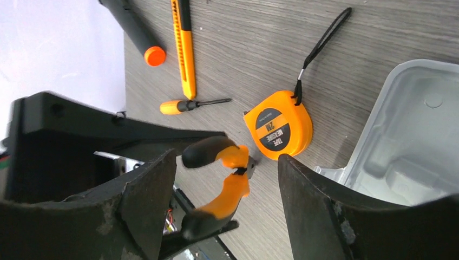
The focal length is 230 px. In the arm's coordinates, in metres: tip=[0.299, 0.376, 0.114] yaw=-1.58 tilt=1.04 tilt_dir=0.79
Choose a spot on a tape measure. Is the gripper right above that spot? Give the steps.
Tape measure: at (277, 119)
Spot straight below the gripper: (297, 137)
Error right in the image ≈ -0.020 m
Error up in the image ≈ 0.012 m
Image right, in the arm's axes = (cos(yaw), sin(yaw)) = (cos(-1.58), sin(-1.58)) = (-0.009, -1.000)
Image up, in the arm's axes = (-sin(yaw), cos(yaw)) = (1.000, -0.009)
Move = error right × image right + error up × image up = -0.020 × (-0.009, -1.000) + 0.012 × (1.000, -0.009) = (0.012, 0.020) m
Target = tip + move = (0.299, 0.376) + (0.012, 0.020) = (0.311, 0.396) m
Distance to move = √(0.012² + 0.020²) = 0.023 m
Lined up (within 0.02 m)? 0.023 ≥ 0.02, so no
